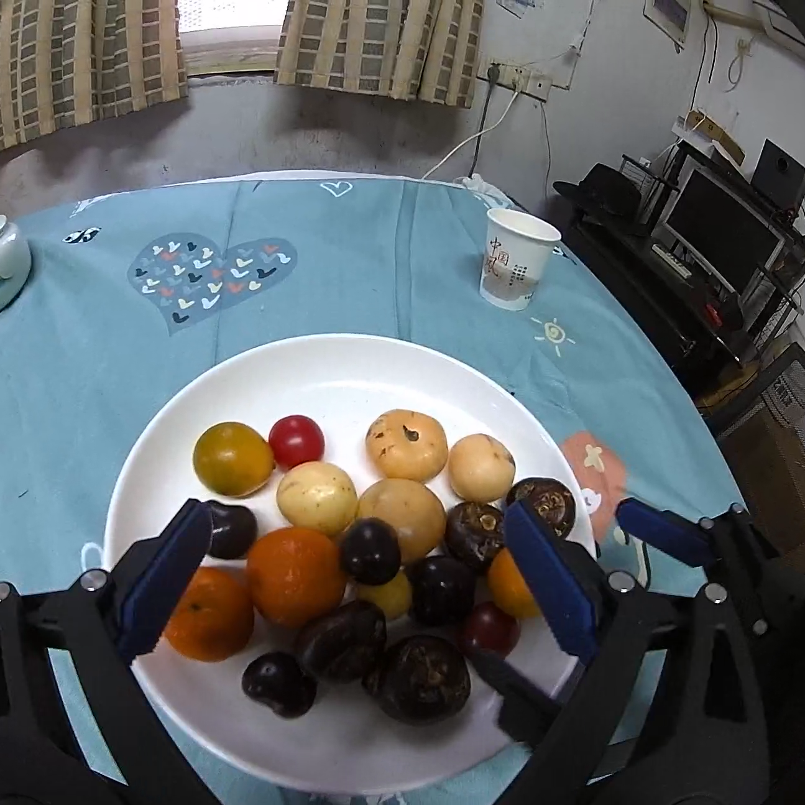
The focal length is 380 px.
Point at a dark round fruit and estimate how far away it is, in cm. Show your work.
Position in the image: (368, 548)
Edge pixels: (340, 551), (400, 551)
Size in pixels = 400 - 340 = 60 px
Real size ≈ 2.4 cm
Depth = focal length × real size / size in pixels = 380 × 2.4 / 60 = 15.2 cm
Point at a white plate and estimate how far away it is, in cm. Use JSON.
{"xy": [340, 380], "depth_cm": 23.9}
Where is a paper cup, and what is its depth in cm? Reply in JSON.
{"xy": [519, 239], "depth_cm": 28.3}
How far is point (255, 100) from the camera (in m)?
0.686
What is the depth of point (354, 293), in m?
0.321
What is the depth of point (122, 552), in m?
0.143
